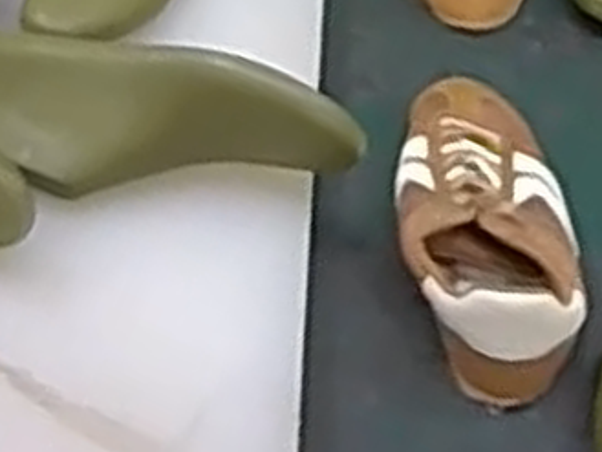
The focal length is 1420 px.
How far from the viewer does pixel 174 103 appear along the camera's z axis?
0.836m

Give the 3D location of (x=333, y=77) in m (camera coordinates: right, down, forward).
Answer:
(0.022, -0.104, 0.992)

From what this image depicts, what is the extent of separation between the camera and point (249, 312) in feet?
2.701

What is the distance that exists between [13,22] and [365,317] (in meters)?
0.305

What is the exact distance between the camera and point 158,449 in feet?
2.492

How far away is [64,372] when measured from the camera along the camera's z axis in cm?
78.6

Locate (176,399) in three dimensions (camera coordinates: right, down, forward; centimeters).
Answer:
(-6.9, 9.5, 78.4)

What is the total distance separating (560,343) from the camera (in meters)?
0.825

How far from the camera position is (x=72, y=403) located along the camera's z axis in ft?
2.532

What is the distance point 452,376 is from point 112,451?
0.212 m

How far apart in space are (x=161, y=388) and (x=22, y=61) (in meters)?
0.217

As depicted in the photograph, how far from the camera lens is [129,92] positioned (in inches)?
32.75

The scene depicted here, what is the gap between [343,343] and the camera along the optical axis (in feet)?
2.828

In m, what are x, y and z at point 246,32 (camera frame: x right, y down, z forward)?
(-0.038, -0.133, 0.970)

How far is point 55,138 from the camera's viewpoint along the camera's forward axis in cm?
83.8
